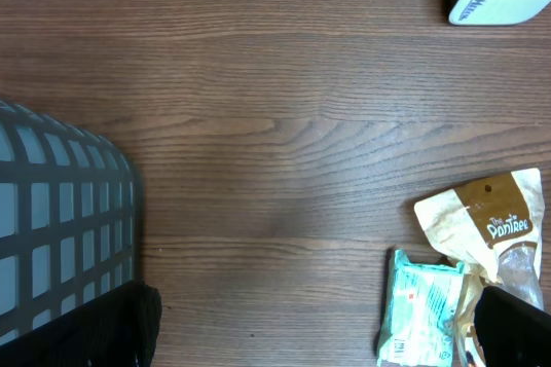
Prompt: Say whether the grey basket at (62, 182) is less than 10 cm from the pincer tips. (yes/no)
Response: no

